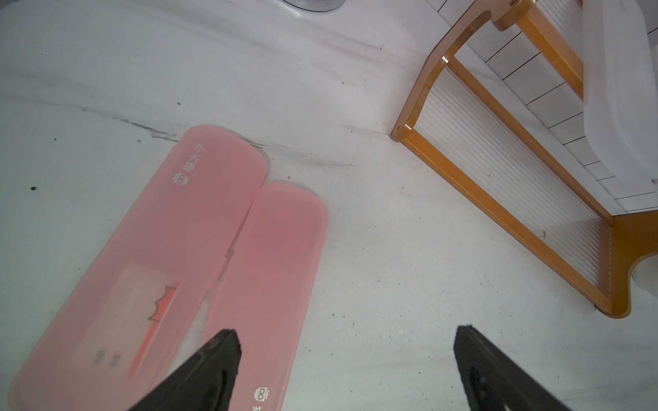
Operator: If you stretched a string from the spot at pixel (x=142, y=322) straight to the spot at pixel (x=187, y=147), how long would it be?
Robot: approximately 0.130 m
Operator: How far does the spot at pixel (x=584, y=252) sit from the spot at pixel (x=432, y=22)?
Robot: approximately 0.468 m
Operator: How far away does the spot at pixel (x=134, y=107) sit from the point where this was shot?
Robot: approximately 0.198 m
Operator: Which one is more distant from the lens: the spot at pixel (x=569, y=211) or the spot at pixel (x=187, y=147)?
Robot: the spot at pixel (x=569, y=211)
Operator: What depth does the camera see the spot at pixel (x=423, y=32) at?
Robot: approximately 0.374 m
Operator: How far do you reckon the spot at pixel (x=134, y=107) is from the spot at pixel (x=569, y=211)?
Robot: approximately 0.647 m
